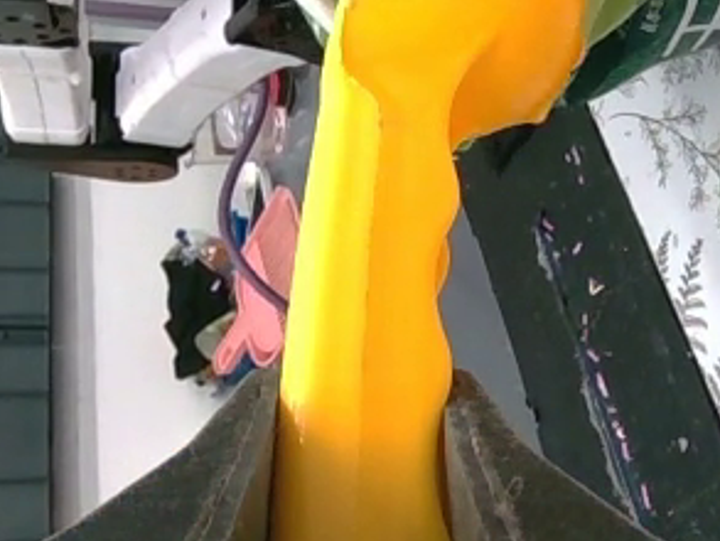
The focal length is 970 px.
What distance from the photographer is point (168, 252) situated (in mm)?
2808

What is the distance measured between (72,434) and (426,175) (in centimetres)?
244.4

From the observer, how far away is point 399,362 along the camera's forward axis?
0.127 m

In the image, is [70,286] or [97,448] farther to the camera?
[70,286]

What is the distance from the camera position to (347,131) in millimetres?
146

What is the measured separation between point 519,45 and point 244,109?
0.843 metres

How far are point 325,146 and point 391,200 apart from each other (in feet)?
0.047

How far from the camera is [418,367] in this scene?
0.417 ft

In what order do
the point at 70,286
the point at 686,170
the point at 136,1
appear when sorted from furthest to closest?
the point at 70,286
the point at 136,1
the point at 686,170

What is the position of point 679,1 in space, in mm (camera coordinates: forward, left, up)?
(269, -90, 76)

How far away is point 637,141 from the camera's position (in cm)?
41.1

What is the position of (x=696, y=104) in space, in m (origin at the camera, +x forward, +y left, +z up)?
(0.375, -0.132, 0.065)

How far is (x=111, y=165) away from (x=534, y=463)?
636 mm

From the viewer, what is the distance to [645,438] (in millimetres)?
405

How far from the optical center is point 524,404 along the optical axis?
0.500 meters

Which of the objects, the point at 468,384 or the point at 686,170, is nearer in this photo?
the point at 468,384

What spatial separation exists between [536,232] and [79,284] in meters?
2.361

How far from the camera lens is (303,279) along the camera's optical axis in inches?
5.32

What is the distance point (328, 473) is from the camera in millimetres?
117

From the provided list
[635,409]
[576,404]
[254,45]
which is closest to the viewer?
[635,409]

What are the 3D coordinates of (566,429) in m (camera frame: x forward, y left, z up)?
(0.460, -0.098, -0.076)

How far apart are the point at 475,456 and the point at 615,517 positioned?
19 mm

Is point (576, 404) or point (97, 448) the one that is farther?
point (97, 448)
